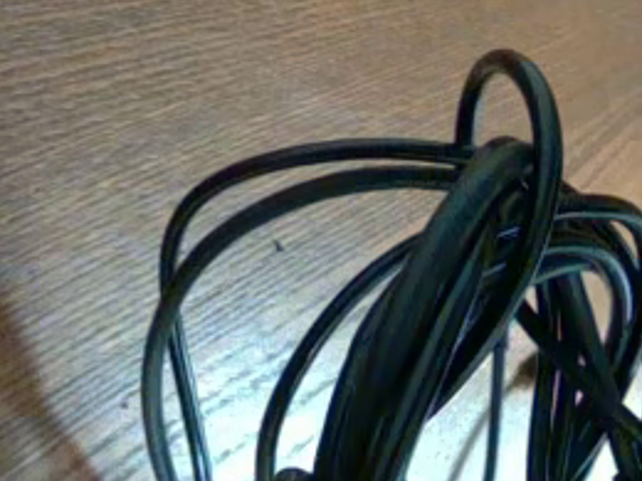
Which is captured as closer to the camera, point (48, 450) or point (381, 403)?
point (381, 403)

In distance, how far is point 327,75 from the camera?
236 mm

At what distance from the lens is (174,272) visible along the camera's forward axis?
7.27 inches

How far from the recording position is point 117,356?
17.2cm

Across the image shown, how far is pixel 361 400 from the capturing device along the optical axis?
0.291ft

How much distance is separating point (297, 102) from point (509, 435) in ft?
0.49

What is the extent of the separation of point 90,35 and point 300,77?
0.222 ft

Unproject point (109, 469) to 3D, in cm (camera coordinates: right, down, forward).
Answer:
(-4.3, 4.7, 16.8)

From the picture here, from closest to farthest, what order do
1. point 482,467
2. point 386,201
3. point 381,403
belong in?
point 381,403 → point 386,201 → point 482,467

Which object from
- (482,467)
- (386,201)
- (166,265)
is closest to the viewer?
(166,265)

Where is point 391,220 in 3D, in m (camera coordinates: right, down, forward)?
(0.022, -0.006, 0.251)

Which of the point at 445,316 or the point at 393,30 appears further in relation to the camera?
the point at 393,30

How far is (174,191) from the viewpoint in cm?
18.9

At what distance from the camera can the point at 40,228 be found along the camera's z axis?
0.16m

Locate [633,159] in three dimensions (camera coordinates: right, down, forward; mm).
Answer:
(169, -44, 426)

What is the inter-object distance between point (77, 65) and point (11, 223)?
0.04m

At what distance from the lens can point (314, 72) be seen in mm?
232

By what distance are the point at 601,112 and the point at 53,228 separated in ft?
1.02

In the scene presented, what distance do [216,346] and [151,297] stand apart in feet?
0.07

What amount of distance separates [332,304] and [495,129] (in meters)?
0.13

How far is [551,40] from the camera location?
1.190ft

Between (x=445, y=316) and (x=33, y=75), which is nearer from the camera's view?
(x=445, y=316)

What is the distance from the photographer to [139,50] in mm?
185
